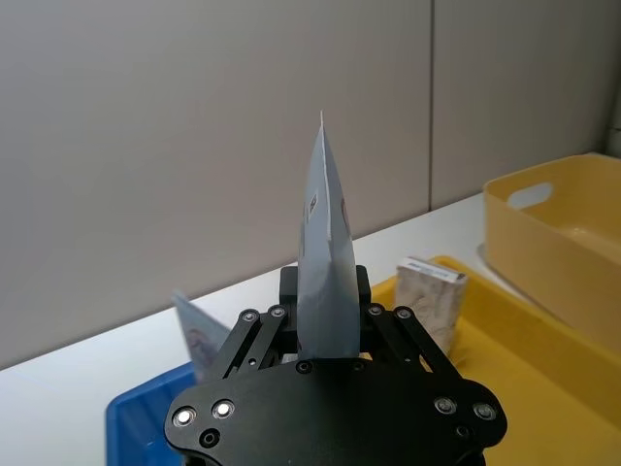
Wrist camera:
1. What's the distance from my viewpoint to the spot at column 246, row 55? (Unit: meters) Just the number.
0.435
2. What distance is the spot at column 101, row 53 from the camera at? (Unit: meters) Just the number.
0.371
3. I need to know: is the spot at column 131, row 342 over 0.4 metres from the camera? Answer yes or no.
Yes
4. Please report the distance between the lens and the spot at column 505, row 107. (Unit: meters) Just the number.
0.673
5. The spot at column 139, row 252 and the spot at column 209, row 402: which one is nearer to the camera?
spot at column 209, row 402
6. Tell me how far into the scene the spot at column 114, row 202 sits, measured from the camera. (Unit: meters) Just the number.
0.441
